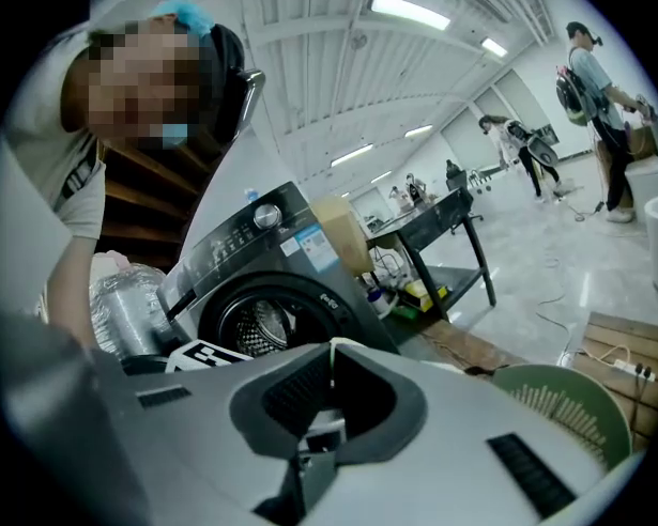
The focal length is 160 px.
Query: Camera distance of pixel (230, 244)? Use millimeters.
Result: 371
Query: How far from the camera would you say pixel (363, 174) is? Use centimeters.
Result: 475.7
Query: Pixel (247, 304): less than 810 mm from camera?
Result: yes
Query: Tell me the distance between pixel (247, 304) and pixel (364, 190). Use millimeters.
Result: 5209
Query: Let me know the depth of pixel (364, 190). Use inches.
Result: 189.6
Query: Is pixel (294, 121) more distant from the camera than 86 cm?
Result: yes
